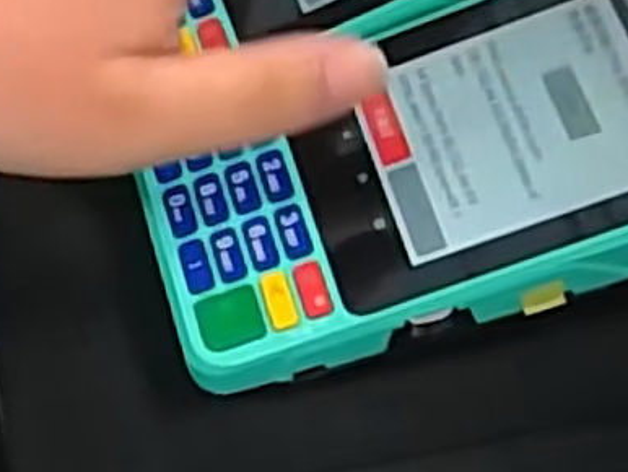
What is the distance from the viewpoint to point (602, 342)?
30.5 cm

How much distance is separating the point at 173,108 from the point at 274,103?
0.020m

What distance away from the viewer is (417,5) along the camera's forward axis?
295 mm

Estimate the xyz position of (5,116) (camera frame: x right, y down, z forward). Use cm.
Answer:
(-6.4, -2.5, 23.2)

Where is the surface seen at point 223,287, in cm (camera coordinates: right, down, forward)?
(-2.2, 1.2, 27.3)

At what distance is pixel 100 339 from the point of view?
0.947ft

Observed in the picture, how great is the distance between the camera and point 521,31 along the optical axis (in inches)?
11.34

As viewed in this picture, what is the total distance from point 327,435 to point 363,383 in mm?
18

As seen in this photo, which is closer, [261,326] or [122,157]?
[122,157]

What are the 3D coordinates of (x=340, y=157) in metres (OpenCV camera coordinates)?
(0.008, -0.024, 0.351)

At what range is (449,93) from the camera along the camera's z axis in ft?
0.934

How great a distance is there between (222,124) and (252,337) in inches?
2.36

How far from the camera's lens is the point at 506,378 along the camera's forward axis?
29.8 cm

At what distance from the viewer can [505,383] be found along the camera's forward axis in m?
0.297

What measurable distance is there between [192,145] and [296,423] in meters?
0.089

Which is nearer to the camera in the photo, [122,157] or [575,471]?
[122,157]

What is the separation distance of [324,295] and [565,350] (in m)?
0.074

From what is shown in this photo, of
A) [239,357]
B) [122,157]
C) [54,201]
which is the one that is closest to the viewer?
[122,157]

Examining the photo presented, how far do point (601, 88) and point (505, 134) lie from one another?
0.024 metres

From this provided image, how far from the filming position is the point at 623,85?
0.905 ft

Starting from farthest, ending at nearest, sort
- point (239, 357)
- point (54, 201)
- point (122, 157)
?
point (54, 201), point (239, 357), point (122, 157)

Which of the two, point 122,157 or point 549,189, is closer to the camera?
point 122,157

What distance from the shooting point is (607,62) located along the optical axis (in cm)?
28.0
